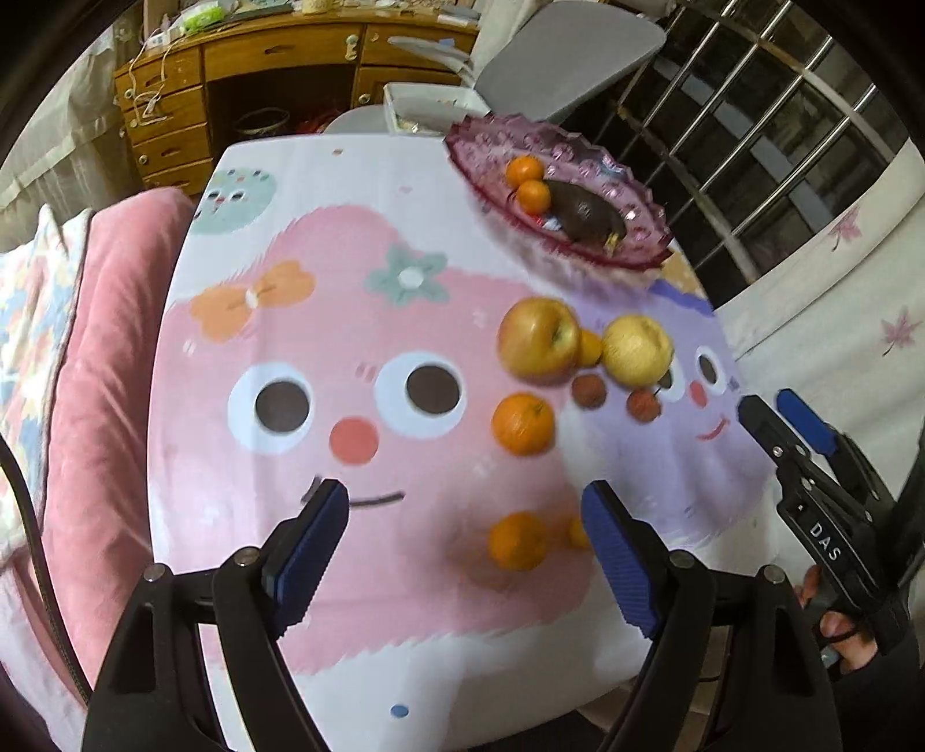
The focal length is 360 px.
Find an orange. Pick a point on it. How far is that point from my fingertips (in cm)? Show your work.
Where the fingertips would meet: at (459, 485), depth ≈ 13.1 cm
Orange: at (521, 421), depth ≈ 23.2 cm
Forward = object depth − fingertip depth = 23.2 − 13.1 = 10.1 cm
Right of the fingertips ≈ 4.1 cm
Down from the fingertips ≈ -1.6 cm
Distance = √(forward² + right² + down²) = √(10.1² + 4.1² + (-1.6)²) = 11.0 cm
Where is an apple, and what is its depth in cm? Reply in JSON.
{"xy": [541, 332], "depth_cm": 23.8}
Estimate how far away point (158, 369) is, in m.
0.205
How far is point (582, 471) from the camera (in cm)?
26.9
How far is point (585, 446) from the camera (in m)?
0.278
